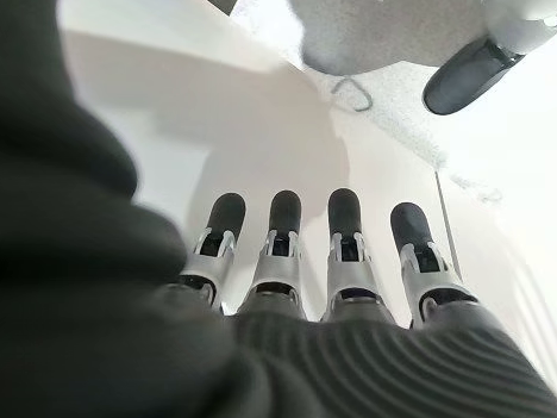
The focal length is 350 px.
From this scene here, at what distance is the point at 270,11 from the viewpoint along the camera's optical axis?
534 millimetres

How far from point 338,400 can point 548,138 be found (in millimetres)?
569

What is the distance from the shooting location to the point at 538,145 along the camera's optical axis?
1.589ft

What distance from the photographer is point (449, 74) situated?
18.67 inches

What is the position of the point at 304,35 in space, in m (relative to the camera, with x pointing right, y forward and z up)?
(0.038, 0.531, 0.260)

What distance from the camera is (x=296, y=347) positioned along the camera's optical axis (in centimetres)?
6.3

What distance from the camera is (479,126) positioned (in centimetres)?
49.9

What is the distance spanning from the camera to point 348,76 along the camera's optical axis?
20.91 inches

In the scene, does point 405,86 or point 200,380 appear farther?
point 405,86

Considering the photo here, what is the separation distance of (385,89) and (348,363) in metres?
0.525

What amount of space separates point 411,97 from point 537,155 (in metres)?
0.191

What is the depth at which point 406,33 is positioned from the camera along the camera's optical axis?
19.17 inches

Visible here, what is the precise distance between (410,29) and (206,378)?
1.786 ft

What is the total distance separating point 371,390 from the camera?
56 millimetres

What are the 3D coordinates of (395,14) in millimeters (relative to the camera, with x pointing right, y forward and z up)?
(160, 483, 265)

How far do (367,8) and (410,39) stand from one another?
73 mm

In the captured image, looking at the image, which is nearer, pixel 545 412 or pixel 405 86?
pixel 545 412

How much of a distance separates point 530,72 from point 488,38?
76 mm

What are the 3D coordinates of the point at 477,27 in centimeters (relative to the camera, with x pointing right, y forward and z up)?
(26.0, 45.8, 23.6)

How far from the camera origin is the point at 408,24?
1.583 feet
